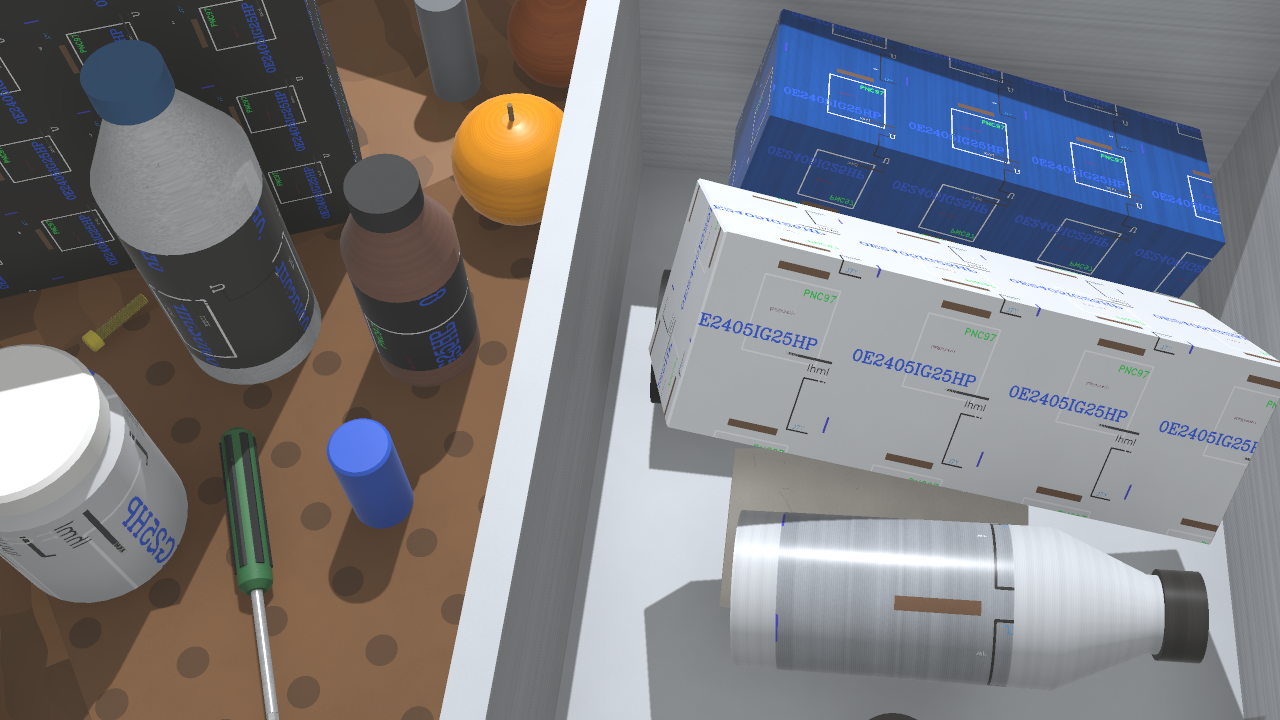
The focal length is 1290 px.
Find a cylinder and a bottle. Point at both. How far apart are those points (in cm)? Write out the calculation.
Cylinder: at (370, 473), depth ≈ 52.1 cm
Bottle: at (197, 219), depth ≈ 50.1 cm
Gap in the image plane ≈ 11.9 cm
Depth gap = 52.1 - 50.1 = 2.0 cm
Straight-line distance = √(gap in the image plane² + depth gap²) = √(11.9² + 2.0²) = 12.1 cm
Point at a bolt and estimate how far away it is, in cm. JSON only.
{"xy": [113, 323], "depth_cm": 61.6}
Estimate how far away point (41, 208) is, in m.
0.59
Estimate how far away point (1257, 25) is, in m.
0.53
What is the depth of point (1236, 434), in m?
0.44
